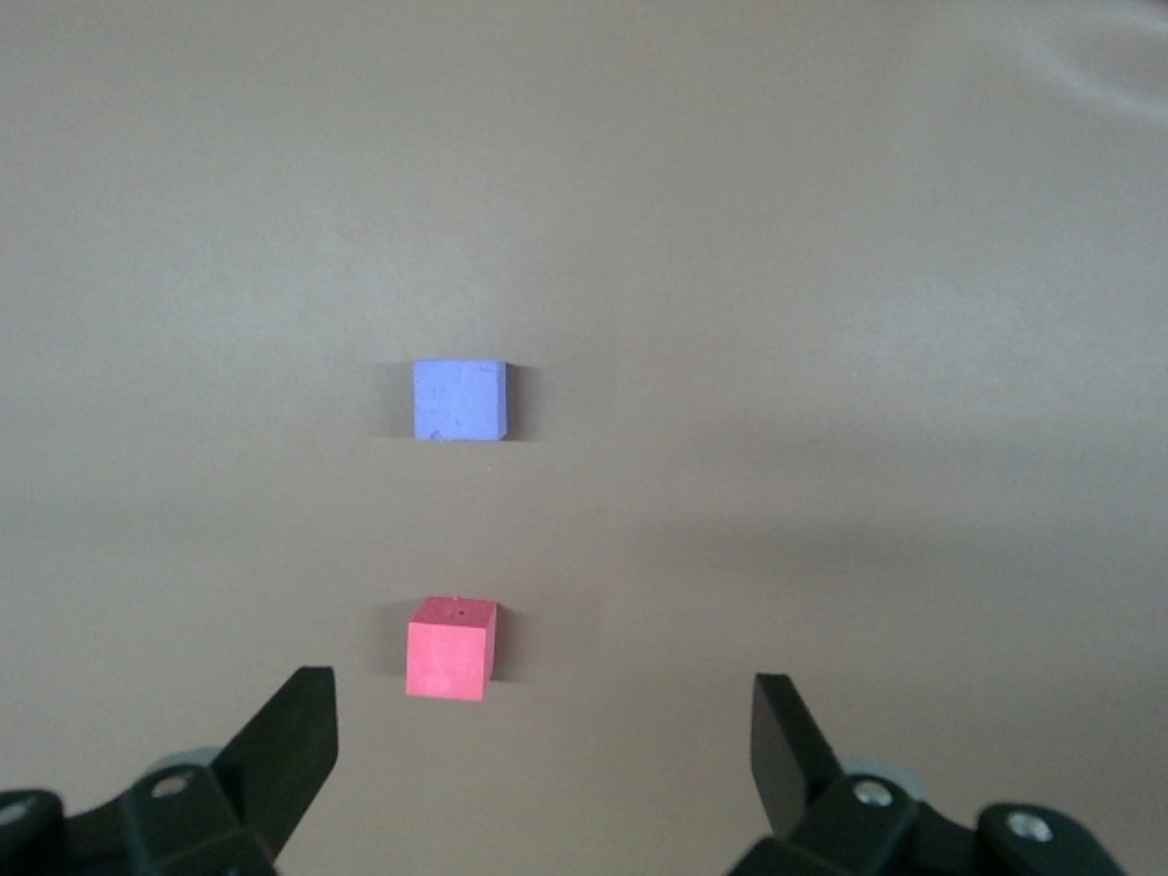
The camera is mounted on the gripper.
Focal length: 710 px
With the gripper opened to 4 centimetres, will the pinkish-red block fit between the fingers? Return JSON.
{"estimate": false}
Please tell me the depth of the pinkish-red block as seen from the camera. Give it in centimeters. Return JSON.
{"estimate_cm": 54.0}
